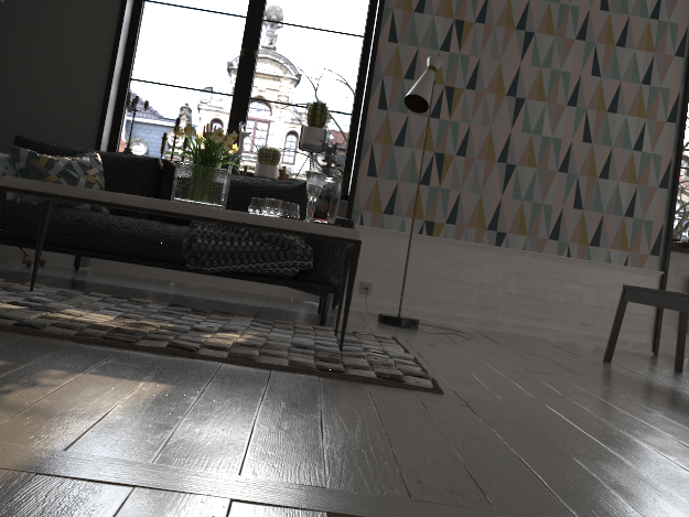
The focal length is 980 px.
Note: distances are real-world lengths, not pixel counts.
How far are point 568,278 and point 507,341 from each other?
1.09 meters

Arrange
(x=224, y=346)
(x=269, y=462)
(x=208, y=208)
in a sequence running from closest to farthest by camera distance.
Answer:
1. (x=269, y=462)
2. (x=224, y=346)
3. (x=208, y=208)

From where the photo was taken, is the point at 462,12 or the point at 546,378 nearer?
the point at 546,378

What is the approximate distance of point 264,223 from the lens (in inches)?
155

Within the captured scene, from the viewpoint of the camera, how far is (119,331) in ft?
11.5

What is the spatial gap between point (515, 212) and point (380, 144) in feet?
3.54

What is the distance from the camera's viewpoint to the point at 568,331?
6.96 m

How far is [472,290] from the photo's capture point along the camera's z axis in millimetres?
6937

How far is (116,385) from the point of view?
255cm

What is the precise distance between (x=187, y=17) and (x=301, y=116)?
586 centimetres

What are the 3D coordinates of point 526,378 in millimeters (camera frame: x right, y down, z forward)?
(767, 503, 4150)

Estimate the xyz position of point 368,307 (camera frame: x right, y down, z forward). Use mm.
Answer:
(172, 335, 6900)

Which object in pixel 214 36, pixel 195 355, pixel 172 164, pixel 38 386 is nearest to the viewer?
pixel 38 386

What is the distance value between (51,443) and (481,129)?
5.45 meters

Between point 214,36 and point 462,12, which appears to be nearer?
point 462,12

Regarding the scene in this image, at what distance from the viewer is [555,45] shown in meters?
6.93

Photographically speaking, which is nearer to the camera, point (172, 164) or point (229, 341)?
point (229, 341)

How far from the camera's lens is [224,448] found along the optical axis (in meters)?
2.02

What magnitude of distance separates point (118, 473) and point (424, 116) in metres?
5.47

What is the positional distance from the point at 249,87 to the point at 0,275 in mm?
2399

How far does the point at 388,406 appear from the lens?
286cm

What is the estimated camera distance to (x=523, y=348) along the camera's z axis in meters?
5.71

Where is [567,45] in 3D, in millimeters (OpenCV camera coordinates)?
(1623, -1545, 6936)
